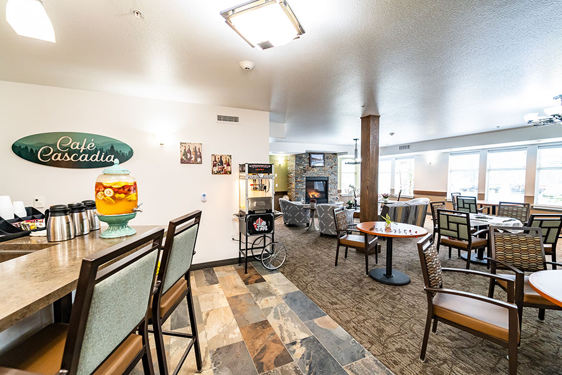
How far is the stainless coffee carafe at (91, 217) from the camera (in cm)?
178.6
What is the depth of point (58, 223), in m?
1.512
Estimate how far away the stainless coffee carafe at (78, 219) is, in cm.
163.0
